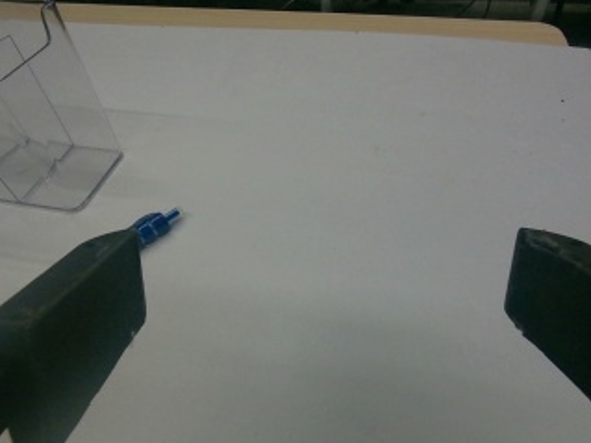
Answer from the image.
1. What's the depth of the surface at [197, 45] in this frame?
approximately 0.376 m
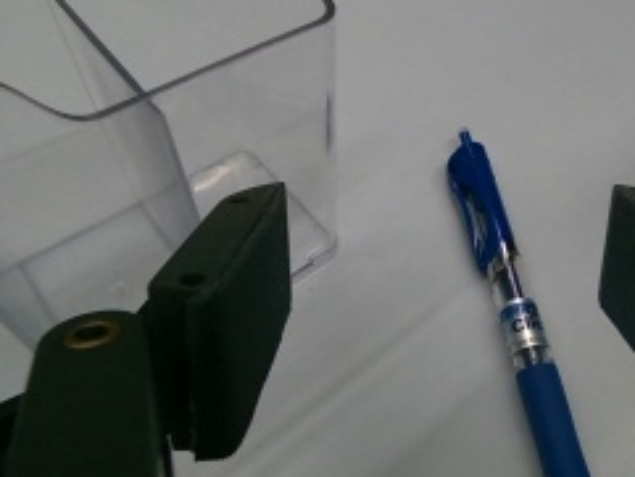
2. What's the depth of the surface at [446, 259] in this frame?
approximately 0.185 m
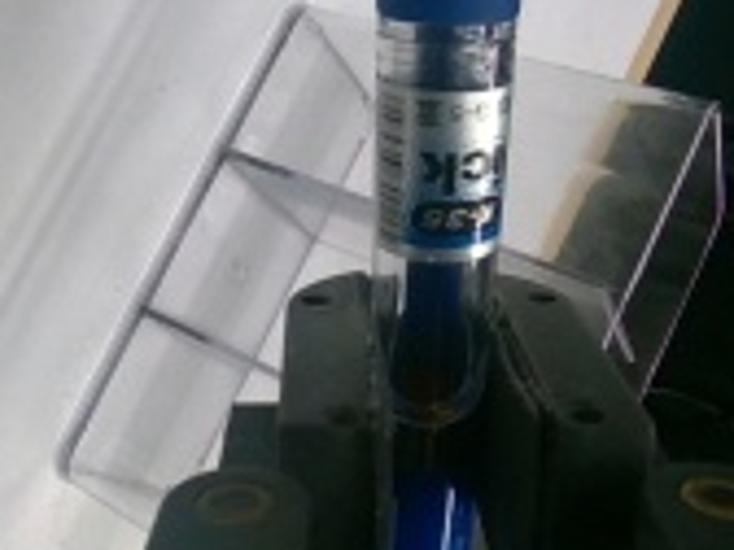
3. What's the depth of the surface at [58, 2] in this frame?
approximately 0.168 m
